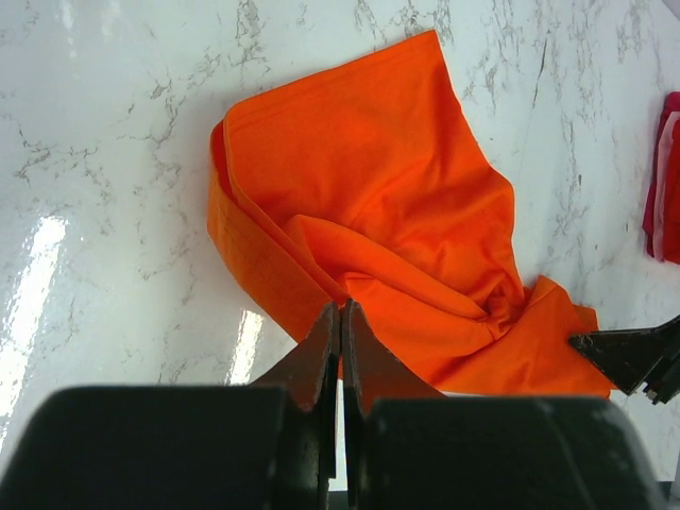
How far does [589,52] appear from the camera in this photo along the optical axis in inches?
20.63

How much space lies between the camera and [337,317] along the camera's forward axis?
0.122 m

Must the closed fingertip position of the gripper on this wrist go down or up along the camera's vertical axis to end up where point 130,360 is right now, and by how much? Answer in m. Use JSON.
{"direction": "down", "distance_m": 0.053}

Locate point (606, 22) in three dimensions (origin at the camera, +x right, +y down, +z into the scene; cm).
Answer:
(34.1, -30.7, 54.0)

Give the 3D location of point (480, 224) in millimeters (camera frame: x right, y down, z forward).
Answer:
(132, -31, 408)

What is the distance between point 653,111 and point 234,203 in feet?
2.160

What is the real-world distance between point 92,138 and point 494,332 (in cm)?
37.5

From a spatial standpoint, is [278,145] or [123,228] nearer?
[123,228]

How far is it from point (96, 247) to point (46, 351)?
71mm

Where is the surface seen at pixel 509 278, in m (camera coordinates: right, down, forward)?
(0.174, 0.024, 0.442)

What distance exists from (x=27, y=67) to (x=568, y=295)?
0.535m

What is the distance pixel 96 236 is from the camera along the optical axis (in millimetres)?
270

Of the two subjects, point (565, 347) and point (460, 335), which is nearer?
point (460, 335)

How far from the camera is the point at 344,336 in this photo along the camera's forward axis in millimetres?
108

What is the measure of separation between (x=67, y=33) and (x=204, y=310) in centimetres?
19.9

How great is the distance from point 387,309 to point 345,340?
10.02 inches

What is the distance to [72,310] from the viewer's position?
0.871ft

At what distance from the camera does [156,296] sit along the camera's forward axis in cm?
29.0

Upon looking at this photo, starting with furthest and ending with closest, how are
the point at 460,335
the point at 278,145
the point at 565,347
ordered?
1. the point at 565,347
2. the point at 460,335
3. the point at 278,145

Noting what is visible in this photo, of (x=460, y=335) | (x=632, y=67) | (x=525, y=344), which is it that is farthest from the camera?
(x=632, y=67)

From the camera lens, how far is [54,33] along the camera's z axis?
10.05 inches

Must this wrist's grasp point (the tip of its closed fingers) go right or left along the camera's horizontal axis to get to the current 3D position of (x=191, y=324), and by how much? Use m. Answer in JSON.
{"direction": "left", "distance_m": 0.111}

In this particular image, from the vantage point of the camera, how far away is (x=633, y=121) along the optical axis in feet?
1.910

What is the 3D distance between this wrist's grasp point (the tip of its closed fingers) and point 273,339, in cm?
19.8

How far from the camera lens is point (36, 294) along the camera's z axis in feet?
0.840

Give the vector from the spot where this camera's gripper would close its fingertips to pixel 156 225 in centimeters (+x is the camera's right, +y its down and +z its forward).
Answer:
(-13.0, -4.0, 13.9)

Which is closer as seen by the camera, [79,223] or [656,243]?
[79,223]
